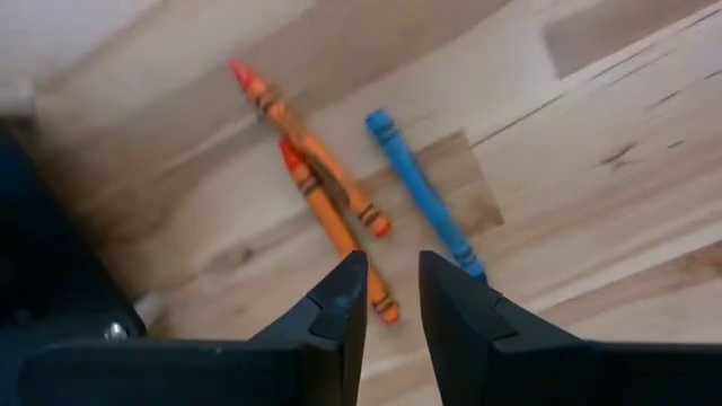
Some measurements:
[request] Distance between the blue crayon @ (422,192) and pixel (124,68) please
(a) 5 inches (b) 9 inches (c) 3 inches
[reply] a
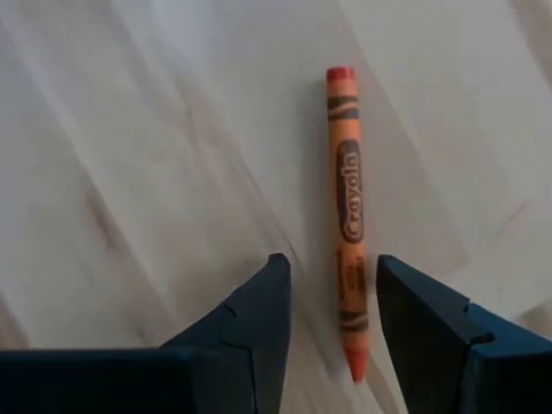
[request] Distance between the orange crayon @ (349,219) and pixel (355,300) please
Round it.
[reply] 1 inch
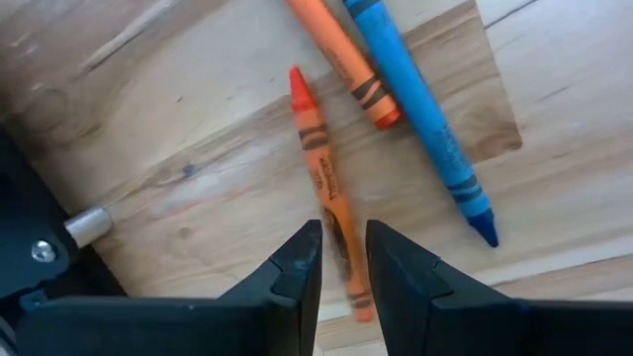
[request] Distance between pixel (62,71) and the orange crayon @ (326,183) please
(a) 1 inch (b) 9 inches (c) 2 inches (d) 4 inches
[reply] d
